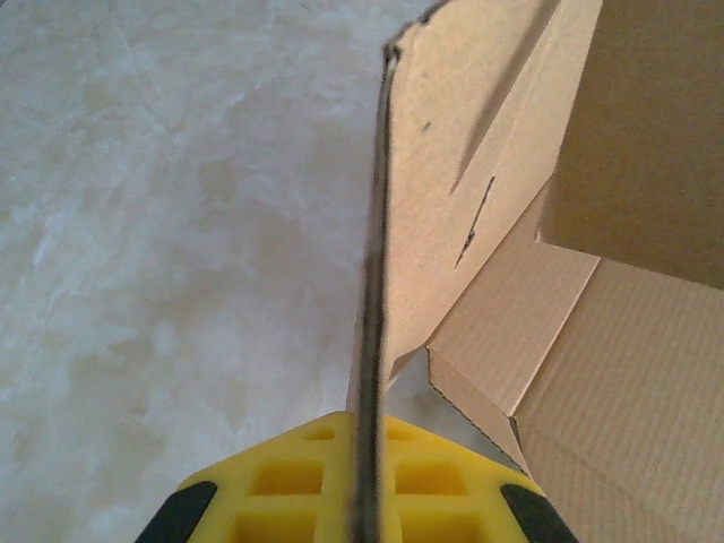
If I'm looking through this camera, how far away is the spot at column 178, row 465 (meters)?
0.192 m.
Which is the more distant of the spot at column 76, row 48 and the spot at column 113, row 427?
The spot at column 76, row 48.
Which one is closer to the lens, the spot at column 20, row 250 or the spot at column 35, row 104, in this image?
The spot at column 20, row 250.
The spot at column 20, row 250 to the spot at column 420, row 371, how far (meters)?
0.227 m.
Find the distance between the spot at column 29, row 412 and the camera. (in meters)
0.202 m.
